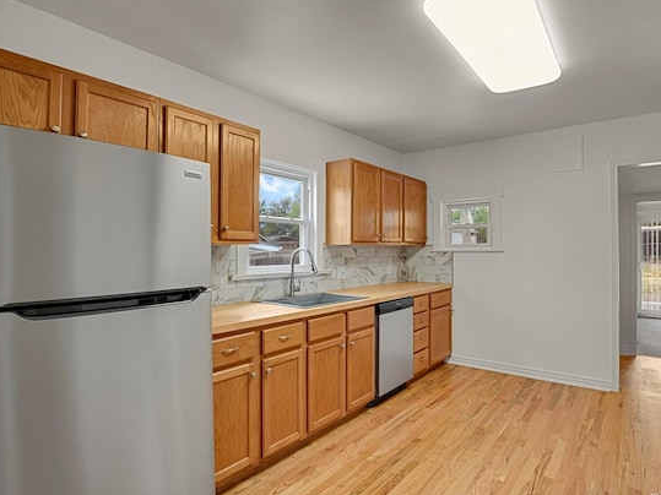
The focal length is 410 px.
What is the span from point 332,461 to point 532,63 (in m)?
2.67

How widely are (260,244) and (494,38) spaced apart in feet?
7.04

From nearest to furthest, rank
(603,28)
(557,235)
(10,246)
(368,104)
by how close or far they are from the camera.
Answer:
(10,246) < (603,28) < (368,104) < (557,235)

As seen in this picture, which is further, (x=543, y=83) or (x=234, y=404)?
(x=543, y=83)

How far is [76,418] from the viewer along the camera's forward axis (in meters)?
1.38

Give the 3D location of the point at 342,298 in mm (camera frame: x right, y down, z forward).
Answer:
(106, 436, 3527)

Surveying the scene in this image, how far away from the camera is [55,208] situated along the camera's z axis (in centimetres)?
134

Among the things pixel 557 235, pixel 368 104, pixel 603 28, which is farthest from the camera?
pixel 557 235

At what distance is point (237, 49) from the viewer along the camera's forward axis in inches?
96.9

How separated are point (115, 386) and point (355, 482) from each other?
1481 millimetres

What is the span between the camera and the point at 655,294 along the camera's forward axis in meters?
7.73

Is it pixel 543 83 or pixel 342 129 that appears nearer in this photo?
pixel 543 83

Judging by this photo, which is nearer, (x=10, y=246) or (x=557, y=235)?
(x=10, y=246)

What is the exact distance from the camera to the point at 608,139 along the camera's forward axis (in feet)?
12.4

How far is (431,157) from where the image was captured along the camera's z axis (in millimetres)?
4902

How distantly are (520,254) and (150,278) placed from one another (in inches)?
149

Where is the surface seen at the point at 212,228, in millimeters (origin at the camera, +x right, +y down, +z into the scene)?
(-707, -114, 2491)

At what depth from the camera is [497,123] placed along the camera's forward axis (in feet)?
12.7

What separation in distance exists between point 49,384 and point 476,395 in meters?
3.33

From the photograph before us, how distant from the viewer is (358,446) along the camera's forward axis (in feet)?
8.93

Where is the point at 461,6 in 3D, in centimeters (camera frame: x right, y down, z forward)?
(59, -109, 186)

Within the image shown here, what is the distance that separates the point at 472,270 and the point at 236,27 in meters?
3.47

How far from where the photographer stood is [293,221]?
144 inches
